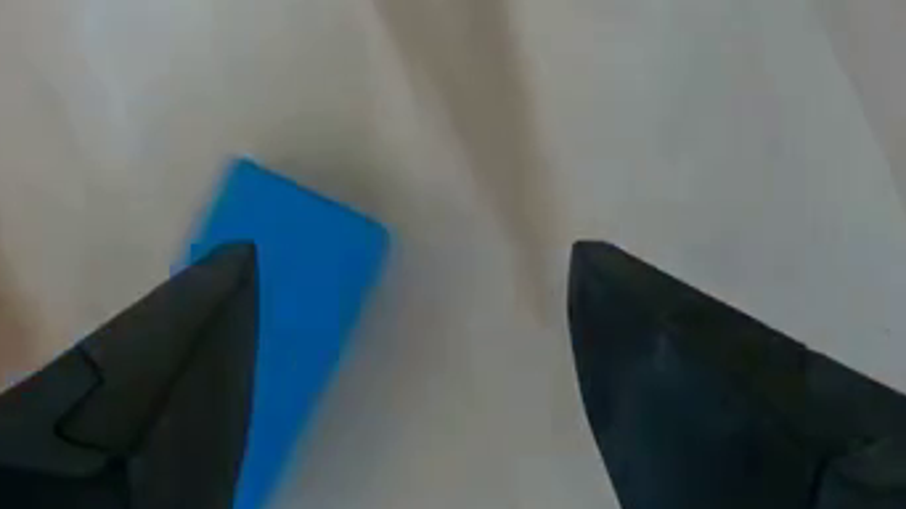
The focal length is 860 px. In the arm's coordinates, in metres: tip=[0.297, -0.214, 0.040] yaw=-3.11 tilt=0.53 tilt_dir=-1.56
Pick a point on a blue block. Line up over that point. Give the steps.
Blue block: at (287, 295)
Going straight down, the gripper lands at: (396, 288)
Gap right in the image ~ -0.020 m
Gap up in the image ~ -0.001 m
Image right, in the arm's axes = (cos(yaw), sin(yaw)) = (cos(-3.11), sin(-3.11)) = (-1.000, -0.032)
Image up, in the arm's axes = (-sin(yaw), cos(yaw)) = (0.032, -1.000)
Move = gap right * image right + gap up * image up = -0.020 * (-1.000, -0.032) + (-0.001) * (0.032, -1.000) = (0.020, 0.002) m
New position = tip + move = (0.297, -0.214) + (0.020, 0.002) = (0.317, -0.212) m
Length of the move = sqrt(0.020**2 + 0.002**2) = 0.02010 m
Already lined up (within 0.02 m)? 0.02010 >= 0.02, so no
